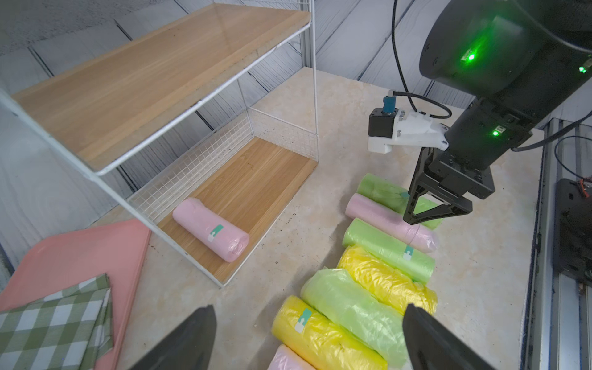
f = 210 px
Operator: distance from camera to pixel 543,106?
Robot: 169 mm
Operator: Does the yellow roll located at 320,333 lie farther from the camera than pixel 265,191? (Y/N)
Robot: N
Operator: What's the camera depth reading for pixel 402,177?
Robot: 431 mm
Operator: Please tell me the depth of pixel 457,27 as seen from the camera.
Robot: 150 mm
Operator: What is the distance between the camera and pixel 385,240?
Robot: 310 mm
